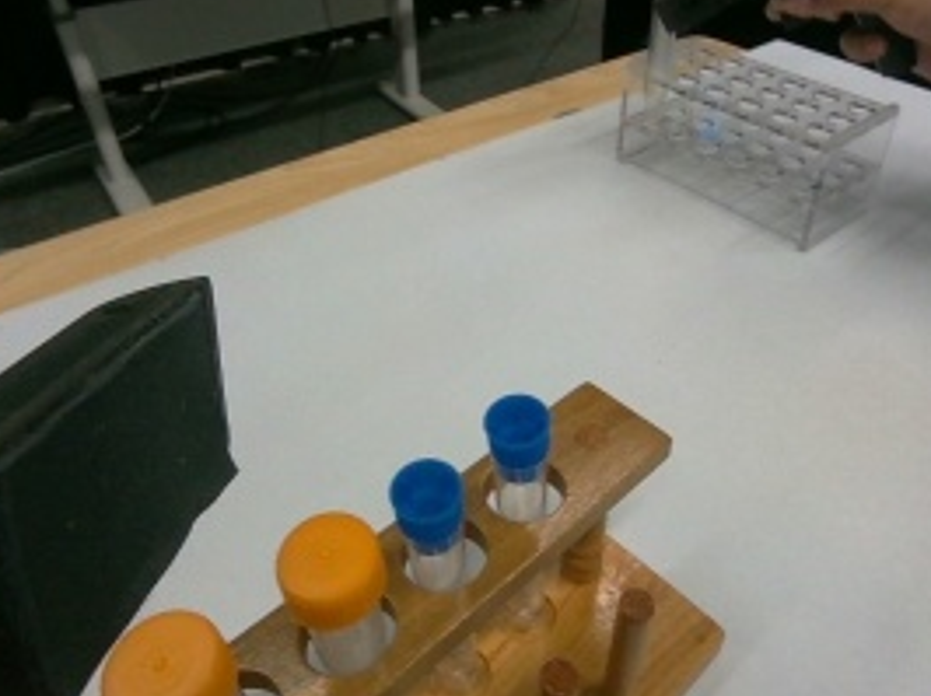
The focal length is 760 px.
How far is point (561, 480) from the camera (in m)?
0.220
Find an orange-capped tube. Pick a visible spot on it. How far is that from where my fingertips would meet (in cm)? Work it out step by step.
Where the fingertips would meet: at (586, 331), depth ~ 11.4 cm
Orange-capped tube: at (327, 568), depth ~ 14.9 cm
Ahead = object depth - fingertip depth = 14.9 - 11.4 = 3.5 cm
Right of the fingertips ~ -4.8 cm
Down from the fingertips ~ 4.9 cm
Total distance = sqrt(ahead**2 + right**2 + down**2) = sqrt(3.5**2 + (-4.8)**2 + 4.9**2) = 7.7 cm
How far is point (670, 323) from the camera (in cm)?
40.6
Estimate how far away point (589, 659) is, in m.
0.247
